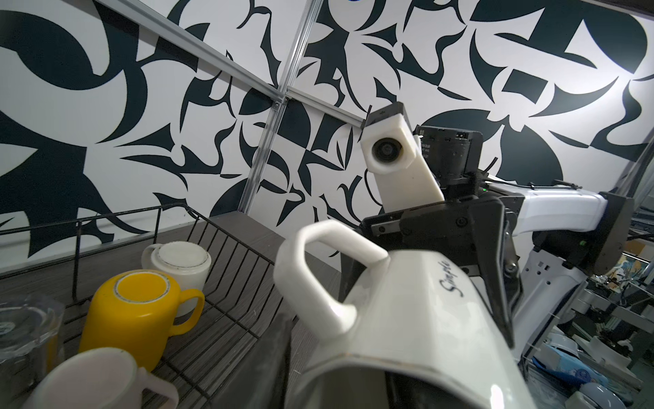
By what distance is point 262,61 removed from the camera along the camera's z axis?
2.256 ft

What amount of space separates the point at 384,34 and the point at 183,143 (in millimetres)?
662

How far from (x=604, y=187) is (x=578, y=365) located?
0.50 meters

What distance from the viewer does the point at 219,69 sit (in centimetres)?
57.2

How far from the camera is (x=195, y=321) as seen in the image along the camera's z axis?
331 mm

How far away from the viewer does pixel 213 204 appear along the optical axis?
0.75 meters

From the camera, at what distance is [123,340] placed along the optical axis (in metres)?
0.23

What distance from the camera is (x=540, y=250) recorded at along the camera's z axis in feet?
1.31

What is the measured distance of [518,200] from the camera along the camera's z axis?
0.27m

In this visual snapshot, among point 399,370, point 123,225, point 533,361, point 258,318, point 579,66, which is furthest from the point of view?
point 533,361

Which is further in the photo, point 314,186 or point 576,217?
point 314,186

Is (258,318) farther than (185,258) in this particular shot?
Yes

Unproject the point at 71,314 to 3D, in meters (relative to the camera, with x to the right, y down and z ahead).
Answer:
(-0.370, 0.155, 0.319)

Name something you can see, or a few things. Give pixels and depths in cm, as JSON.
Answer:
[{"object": "pink mug", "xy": [89, 375], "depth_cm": 17.3}]

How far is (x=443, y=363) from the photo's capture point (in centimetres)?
6.1

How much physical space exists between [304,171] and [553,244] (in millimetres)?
677

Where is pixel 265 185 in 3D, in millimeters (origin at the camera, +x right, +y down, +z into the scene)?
(-269, -37, 881)

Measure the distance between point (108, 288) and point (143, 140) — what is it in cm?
34.9
